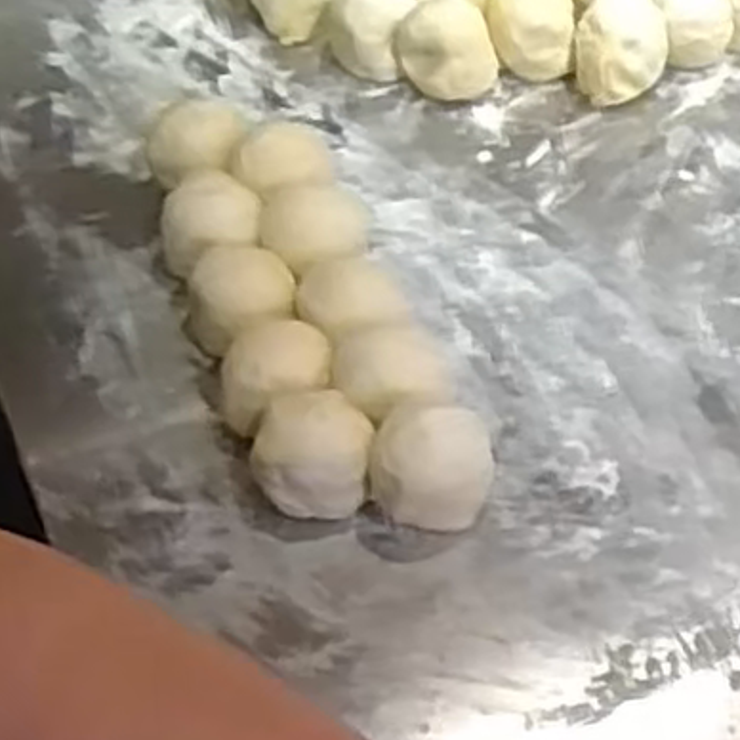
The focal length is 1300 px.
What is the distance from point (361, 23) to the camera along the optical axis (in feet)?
2.493

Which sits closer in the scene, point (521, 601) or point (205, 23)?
point (521, 601)

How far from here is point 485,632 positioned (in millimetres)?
570

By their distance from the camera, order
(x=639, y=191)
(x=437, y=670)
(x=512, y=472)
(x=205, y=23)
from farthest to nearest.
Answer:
(x=205, y=23) > (x=639, y=191) > (x=512, y=472) > (x=437, y=670)

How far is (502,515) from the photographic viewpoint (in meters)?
0.600

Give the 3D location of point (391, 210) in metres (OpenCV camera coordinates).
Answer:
(0.012, -0.089, 0.726)

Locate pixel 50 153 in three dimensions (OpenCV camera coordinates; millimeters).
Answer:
(-185, -126, 762)

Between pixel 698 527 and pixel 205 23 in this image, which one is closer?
pixel 698 527

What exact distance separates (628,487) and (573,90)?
0.285m

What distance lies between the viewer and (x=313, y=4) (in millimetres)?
799

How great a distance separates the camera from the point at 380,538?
59.4 cm

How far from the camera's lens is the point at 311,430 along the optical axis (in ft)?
1.860

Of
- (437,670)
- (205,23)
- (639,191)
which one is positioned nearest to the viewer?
(437,670)

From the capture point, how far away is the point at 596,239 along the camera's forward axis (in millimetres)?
710

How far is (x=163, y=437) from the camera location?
24.98 inches

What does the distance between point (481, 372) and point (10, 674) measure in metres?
0.358

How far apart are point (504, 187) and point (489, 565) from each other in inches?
9.35

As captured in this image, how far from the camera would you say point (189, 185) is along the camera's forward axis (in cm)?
67.2

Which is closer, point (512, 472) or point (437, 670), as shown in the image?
point (437, 670)

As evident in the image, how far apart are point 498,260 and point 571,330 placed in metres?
0.059

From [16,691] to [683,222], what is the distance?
0.492 metres

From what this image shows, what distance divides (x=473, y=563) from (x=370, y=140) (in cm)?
28.5

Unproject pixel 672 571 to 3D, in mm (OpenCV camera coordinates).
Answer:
(136, 91, 585)
